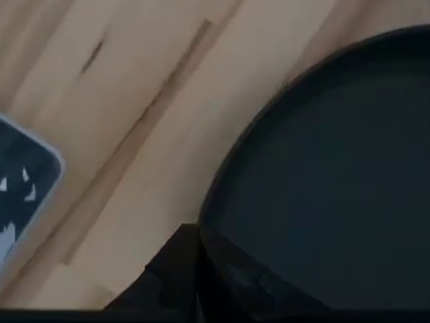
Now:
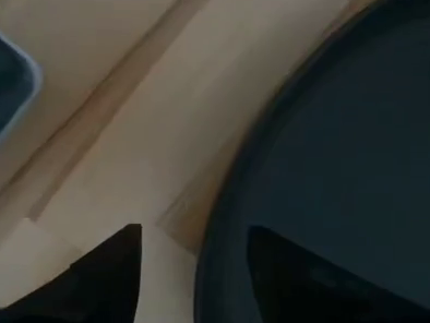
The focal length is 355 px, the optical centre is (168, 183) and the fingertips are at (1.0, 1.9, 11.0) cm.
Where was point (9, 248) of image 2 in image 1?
[50, 287]
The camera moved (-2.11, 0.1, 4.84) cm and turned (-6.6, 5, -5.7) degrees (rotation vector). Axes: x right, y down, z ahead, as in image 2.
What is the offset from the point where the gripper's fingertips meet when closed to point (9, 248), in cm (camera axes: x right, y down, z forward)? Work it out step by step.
Match in image 1: (50, 287)
Lens distortion: small
Without the rotation = (50, 287) rotated by (6.6, -5, 5.7) degrees = (10, 233)
Disparity in y = 233 - 248 = -15 px
Pixels from centre = 233 - 183 = 50 px
Depth = (focal length * move down - pixels from centre * move ahead) / disparity = (355 * 0.1 - 50 * 4.84) / (-15) = (35.5 - 242) / (-15) = -206.5 / (-15) = 13.8 cm
Right of the camera = (x - centre x) * depth / focal length = (9 - 168) * 13.8 / 355 = -6.2 cm
Down from the camera = (y - centre y) * depth / focal length = (248 - 183) * 13.8 / 355 = 2.5 cm
Offset = (right, down, depth) - fingertips = (-6.2, 2.5, 13.8) - (1.0, 1.9, 11.0) = (-7.2, 0.6, 2.8) cm
If I closed now, would that point be between the fingertips? no
